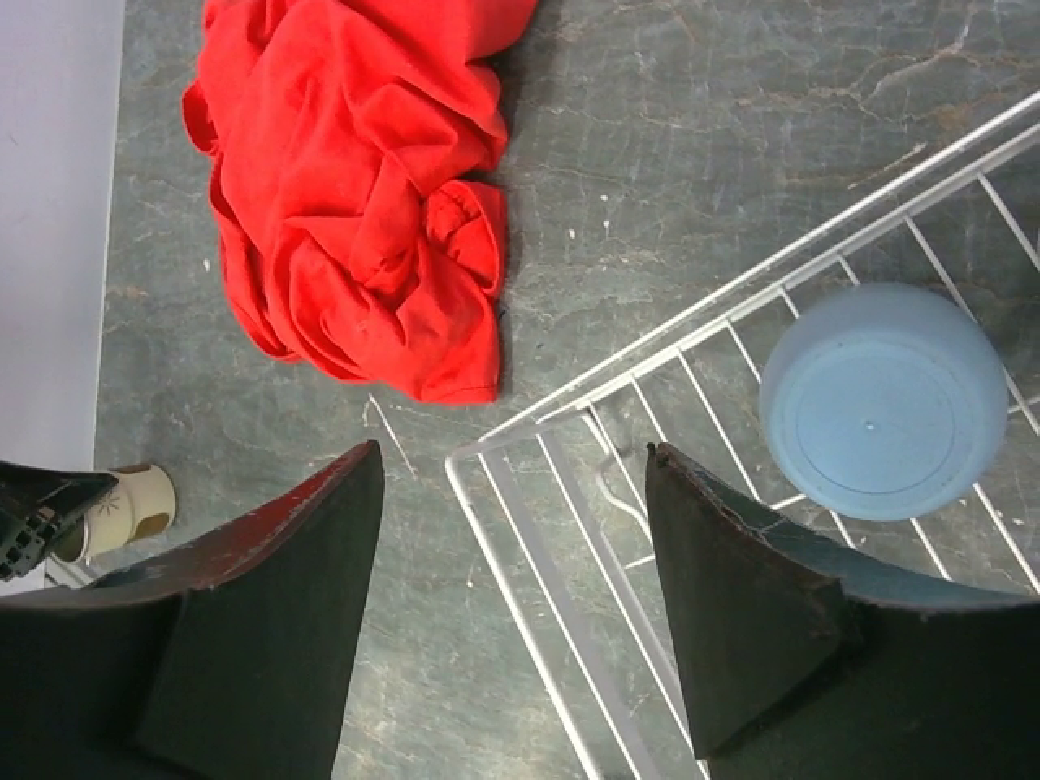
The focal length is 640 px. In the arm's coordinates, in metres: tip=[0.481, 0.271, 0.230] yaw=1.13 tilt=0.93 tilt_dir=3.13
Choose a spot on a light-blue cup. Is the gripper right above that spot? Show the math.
Light-blue cup: pixel (883, 398)
Going straight down, the gripper lands at: (710, 400)
Offset right in the image ≈ 0.077 m
Offset up in the image ≈ 0.015 m
Image right, in the arm's axes = (cos(yaw), sin(yaw)) = (cos(1.13), sin(1.13)) = (0.427, 0.904)
Image up, in the arm's axes = (-sin(yaw), cos(yaw)) = (-0.904, 0.427)
Move = offset right × image right + offset up × image up = 0.077 × (0.427, 0.904) + 0.015 × (-0.904, 0.427) = (0.019, 0.076) m
New position = tip + move = (0.481, 0.271) + (0.019, 0.076) = (0.500, 0.347) m
Distance to move = √(0.019² + 0.076²) = 0.078 m
Lined up (within 0.02 m)? 0.078 ≥ 0.02, so no
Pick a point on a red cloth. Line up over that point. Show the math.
Red cloth: pixel (358, 181)
Going straight down, the gripper lands at: (710, 400)
Offset right in the image ≈ -0.206 m
Offset up in the image ≈ 0.130 m
Image right, in the arm's axes = (cos(yaw), sin(yaw)) = (cos(1.13), sin(1.13)) = (0.427, 0.904)
Image up, in the arm's axes = (-sin(yaw), cos(yaw)) = (-0.904, 0.427)
Move = offset right × image right + offset up × image up = -0.206 × (0.427, 0.904) + 0.130 × (-0.904, 0.427) = (-0.205, -0.131) m
New position = tip + move = (0.481, 0.271) + (-0.205, -0.131) = (0.276, 0.140) m
Distance to move = √((-0.205)² + (-0.131)²) = 0.243 m
Lined up to begin with (within 0.02 m)? 0.243 ≥ 0.02, so no
